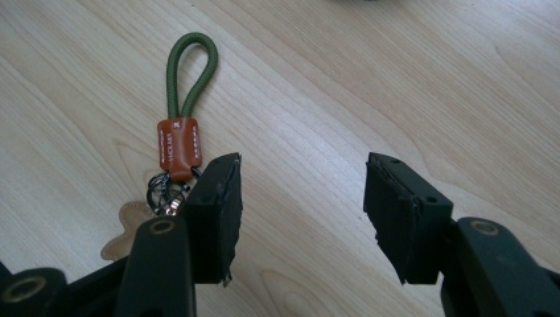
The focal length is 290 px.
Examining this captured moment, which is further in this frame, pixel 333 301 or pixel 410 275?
pixel 333 301

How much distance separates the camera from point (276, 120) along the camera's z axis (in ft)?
0.648

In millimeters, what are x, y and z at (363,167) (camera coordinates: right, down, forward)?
(56, 6, 192)

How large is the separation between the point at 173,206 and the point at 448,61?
215mm

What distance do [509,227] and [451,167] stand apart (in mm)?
53

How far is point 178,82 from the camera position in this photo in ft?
0.664

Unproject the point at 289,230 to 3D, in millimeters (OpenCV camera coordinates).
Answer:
(7, 46, 184)

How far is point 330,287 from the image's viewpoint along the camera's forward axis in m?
0.178

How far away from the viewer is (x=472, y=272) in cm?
5.7

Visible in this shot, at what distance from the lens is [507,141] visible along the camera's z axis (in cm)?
19.6

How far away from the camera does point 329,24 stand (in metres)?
0.212

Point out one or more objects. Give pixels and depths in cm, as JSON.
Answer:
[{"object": "keychain", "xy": [178, 148], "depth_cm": 18.0}]

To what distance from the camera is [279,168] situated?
0.191 m

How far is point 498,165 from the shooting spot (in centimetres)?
19.3

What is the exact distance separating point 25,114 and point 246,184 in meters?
0.161

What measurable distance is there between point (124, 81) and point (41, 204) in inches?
3.83

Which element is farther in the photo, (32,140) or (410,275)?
(32,140)

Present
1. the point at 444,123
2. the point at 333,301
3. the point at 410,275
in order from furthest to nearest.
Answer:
the point at 444,123 > the point at 333,301 > the point at 410,275
